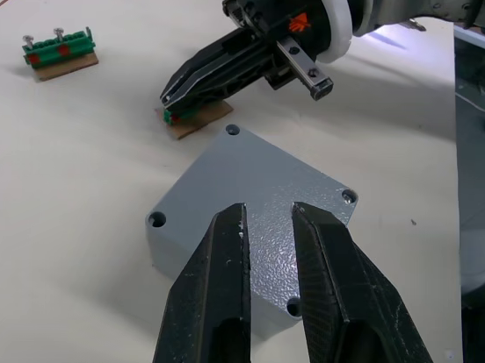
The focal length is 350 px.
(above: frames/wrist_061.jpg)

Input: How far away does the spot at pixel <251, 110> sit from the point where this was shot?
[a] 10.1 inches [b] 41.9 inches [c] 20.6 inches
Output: [a] 10.1 inches
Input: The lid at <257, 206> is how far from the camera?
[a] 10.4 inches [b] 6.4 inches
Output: [b] 6.4 inches
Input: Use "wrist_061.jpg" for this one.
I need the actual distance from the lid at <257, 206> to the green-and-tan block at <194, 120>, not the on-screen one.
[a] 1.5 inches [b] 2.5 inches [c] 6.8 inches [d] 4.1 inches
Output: [d] 4.1 inches
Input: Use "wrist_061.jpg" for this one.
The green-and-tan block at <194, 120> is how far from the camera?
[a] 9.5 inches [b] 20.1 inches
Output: [a] 9.5 inches
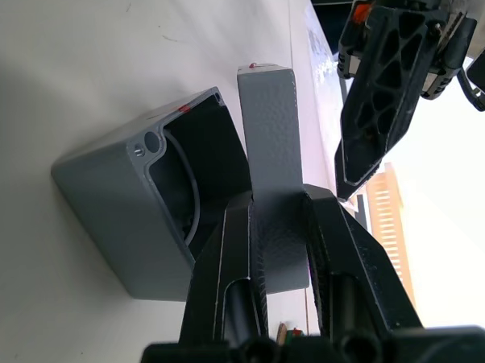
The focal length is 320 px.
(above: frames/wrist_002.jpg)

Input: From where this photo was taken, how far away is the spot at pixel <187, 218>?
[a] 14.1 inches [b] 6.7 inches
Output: [b] 6.7 inches
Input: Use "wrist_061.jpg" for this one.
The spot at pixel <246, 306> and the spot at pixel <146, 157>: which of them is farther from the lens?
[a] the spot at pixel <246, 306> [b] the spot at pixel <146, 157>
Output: [b] the spot at pixel <146, 157>
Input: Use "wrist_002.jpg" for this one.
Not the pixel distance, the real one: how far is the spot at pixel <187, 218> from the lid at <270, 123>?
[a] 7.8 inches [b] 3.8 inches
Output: [b] 3.8 inches
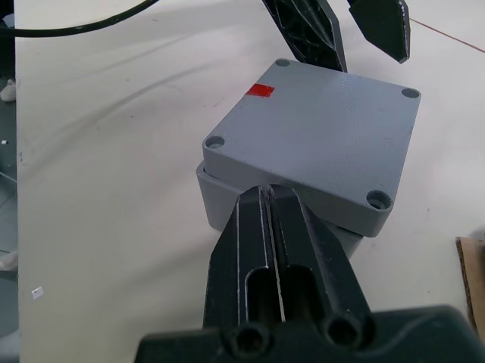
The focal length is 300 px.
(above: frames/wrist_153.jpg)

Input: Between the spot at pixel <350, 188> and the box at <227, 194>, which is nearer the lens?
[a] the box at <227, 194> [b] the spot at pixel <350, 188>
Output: [b] the spot at pixel <350, 188>
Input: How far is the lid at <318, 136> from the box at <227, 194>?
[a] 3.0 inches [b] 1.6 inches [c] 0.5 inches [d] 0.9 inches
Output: [b] 1.6 inches
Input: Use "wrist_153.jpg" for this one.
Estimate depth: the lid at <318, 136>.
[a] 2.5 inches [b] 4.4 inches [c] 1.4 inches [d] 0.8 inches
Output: [b] 4.4 inches
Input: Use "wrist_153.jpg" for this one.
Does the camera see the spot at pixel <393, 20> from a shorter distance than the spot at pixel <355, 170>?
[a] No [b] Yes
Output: [a] No
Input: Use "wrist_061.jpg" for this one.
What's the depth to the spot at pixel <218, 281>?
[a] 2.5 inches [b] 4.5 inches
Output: [a] 2.5 inches
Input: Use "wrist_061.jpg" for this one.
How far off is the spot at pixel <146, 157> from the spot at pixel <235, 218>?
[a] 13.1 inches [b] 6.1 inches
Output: [b] 6.1 inches
